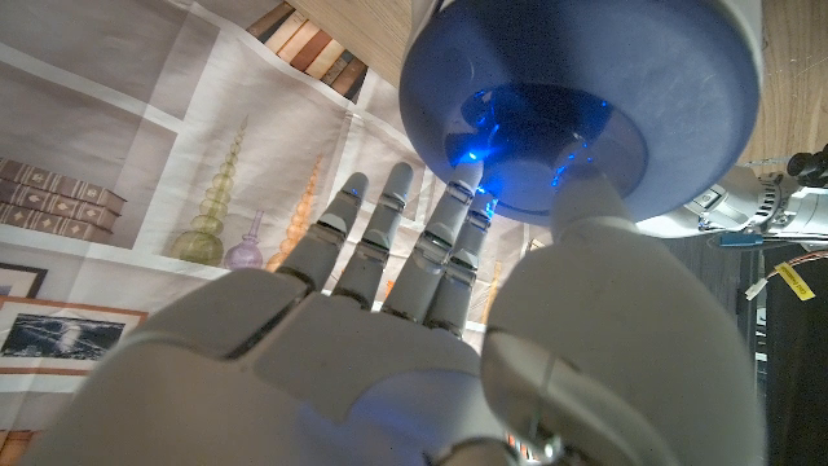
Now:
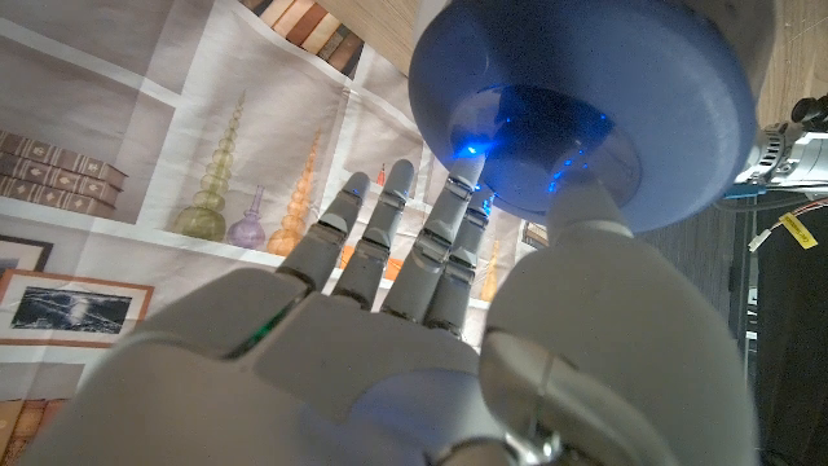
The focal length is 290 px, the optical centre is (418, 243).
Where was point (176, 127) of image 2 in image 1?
[177, 152]
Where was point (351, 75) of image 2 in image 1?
[354, 99]
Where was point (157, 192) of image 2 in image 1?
[155, 216]
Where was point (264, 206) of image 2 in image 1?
[263, 230]
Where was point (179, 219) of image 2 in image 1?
[176, 243]
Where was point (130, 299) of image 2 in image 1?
[122, 325]
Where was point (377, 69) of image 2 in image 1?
[380, 93]
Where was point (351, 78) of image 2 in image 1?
[354, 102]
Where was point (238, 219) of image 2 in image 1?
[236, 243]
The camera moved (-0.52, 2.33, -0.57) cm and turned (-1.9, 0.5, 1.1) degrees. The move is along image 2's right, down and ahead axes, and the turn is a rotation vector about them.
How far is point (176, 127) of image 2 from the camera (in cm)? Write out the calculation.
In image 1: (177, 152)
Lens distortion: small, but non-square pixels can throw off triangulation
Estimated depth ≈ 37.8 cm
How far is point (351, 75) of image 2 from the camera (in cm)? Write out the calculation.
In image 1: (354, 99)
Lens distortion: small, but non-square pixels can throw off triangulation
Estimated depth ≈ 51.8 cm
